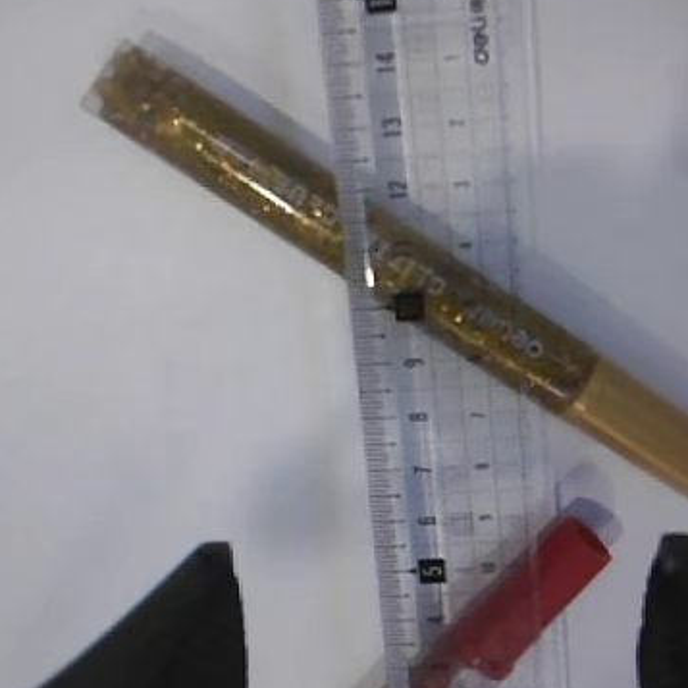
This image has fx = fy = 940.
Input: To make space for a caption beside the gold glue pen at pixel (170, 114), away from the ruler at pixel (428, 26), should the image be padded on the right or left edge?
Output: Left.
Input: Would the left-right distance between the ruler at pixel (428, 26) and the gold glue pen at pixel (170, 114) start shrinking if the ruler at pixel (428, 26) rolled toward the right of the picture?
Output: No.
